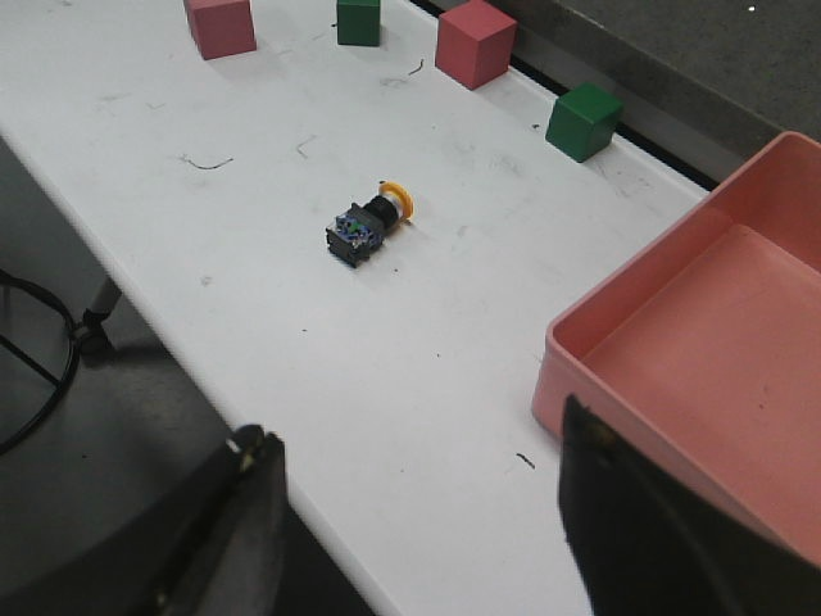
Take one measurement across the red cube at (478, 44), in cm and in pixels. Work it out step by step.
Real size ≈ 7.9 cm
Edges: (438, 38), (510, 50)
Size in the image = √((510 − 438)² + (50 − 38)²) = 73 px
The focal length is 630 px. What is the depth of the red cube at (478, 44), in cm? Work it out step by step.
Depth = focal length × real size / size in the image = 630 × 7.9 / 73 = 68.2 cm
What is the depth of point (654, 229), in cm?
58.0
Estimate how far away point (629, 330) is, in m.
0.506
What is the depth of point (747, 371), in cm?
48.9
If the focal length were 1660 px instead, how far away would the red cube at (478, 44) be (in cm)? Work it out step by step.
Depth = focal length × real size / size in the image = 1660 × 7.9 / 73 = 179.6 cm
